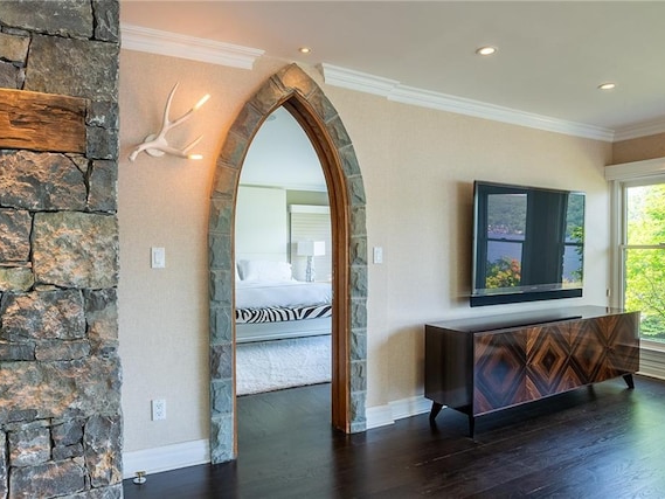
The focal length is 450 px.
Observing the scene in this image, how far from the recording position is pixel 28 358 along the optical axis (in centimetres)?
147

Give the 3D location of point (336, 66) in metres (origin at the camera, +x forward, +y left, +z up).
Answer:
(3.00, -0.02, 1.22)

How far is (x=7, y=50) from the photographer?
4.78 ft

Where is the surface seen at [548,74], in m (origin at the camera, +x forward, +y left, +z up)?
(3.17, -1.51, 1.22)

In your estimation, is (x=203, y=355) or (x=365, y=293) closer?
(x=203, y=355)

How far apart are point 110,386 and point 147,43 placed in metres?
1.90

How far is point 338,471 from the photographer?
2.62 metres

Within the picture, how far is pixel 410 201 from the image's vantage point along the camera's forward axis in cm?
351

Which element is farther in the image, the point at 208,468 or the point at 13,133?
the point at 208,468

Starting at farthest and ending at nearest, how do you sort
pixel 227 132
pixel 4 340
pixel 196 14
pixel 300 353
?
pixel 300 353 → pixel 227 132 → pixel 196 14 → pixel 4 340

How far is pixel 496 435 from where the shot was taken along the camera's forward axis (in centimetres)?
315

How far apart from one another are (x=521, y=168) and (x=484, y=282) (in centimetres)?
120

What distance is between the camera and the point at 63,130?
1.51 metres

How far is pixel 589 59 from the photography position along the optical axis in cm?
291

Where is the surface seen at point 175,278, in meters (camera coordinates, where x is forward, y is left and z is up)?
(2.64, 0.92, -0.17)

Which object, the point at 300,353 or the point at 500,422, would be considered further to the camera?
the point at 300,353

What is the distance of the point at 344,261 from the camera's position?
3.20 meters

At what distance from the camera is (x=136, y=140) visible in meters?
2.52

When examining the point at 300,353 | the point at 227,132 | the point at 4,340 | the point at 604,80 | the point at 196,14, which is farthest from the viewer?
the point at 300,353

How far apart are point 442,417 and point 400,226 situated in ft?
4.97

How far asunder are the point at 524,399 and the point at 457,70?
7.89 feet

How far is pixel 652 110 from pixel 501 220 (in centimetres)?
180

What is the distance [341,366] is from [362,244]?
2.89ft
